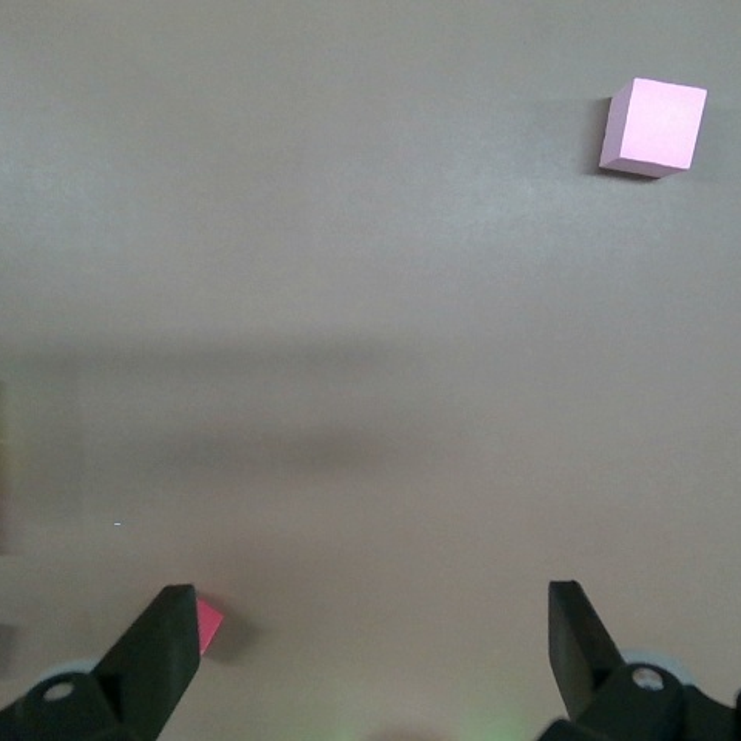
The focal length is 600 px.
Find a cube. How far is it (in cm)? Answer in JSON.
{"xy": [210, 618], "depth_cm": 61.0}
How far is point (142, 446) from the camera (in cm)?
59.4
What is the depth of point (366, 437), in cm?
58.8
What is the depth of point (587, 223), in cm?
54.6
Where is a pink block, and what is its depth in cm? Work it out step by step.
Pixel: (655, 116)
Edges: (609, 120), (697, 136)
Size in the image = √((697 - 609)² + (136 - 120)²) = 89 px
Real size ≈ 7.3 cm
Depth = focal length × real size / size in the image = 600 × 7.3 / 89 = 49.2 cm
